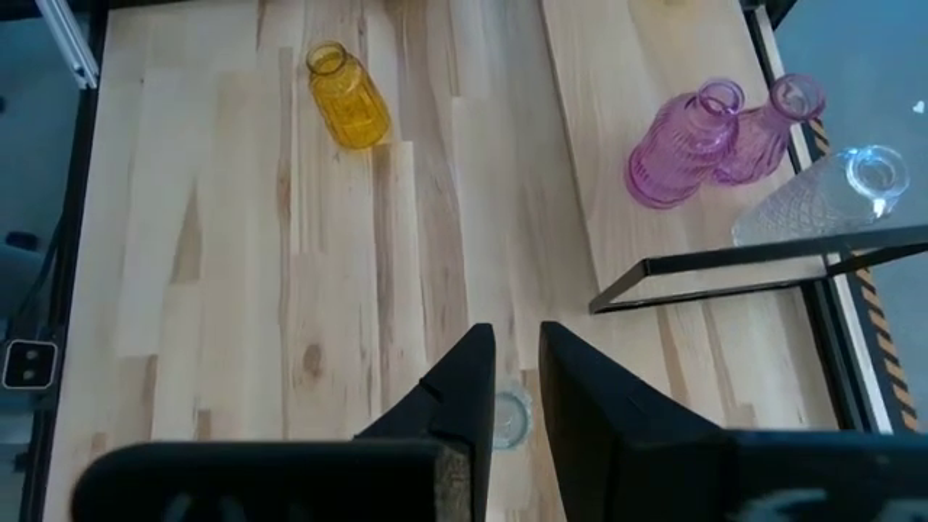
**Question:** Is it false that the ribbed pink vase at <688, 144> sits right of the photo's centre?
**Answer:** no

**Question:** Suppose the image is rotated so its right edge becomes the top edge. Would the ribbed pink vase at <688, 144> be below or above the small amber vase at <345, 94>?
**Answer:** above

